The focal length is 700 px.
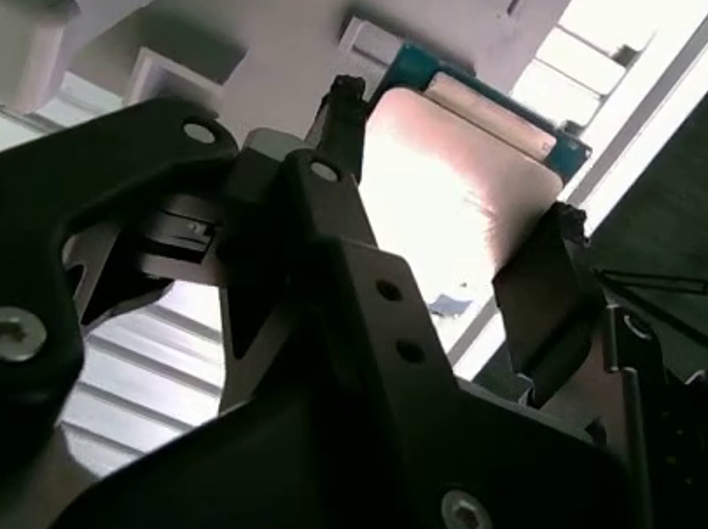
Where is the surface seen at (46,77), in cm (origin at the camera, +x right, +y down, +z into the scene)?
(-7.3, -4.5, 16.7)

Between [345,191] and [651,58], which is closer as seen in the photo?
[345,191]

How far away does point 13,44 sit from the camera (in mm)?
160

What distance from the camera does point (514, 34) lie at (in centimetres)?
28.0

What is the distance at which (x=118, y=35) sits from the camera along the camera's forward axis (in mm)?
301

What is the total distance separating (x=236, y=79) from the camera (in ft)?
1.004

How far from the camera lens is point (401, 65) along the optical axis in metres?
0.130

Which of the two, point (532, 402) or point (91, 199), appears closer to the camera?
point (91, 199)

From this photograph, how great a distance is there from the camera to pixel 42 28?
0.158 metres

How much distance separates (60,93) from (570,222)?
0.267m

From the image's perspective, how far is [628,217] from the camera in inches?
49.98

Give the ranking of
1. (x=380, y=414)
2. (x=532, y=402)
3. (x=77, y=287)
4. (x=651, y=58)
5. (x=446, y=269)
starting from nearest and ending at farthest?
1. (x=380, y=414)
2. (x=77, y=287)
3. (x=532, y=402)
4. (x=446, y=269)
5. (x=651, y=58)

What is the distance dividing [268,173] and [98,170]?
0.093 feet

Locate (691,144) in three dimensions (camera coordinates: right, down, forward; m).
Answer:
(0.593, -0.212, 1.175)

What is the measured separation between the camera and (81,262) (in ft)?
0.293

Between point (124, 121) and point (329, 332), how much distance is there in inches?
1.81

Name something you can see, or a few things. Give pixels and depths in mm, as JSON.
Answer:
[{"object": "cpu", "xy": [453, 194], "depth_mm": 146}]
